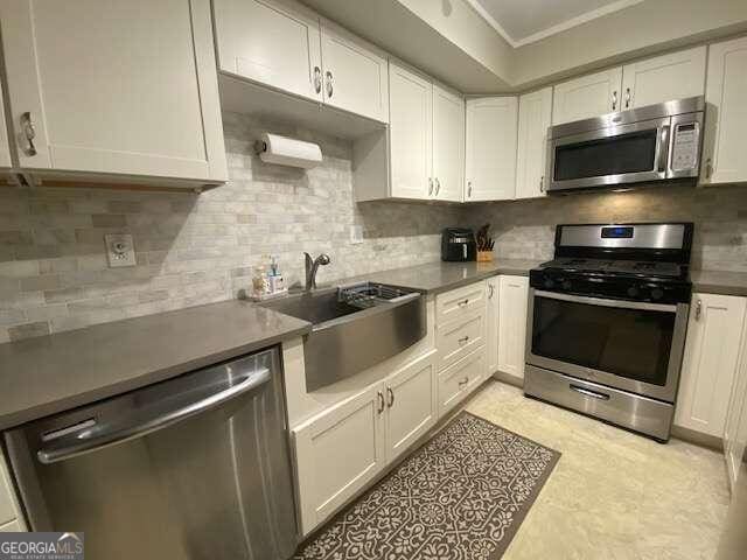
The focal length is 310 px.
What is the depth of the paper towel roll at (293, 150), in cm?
150.4
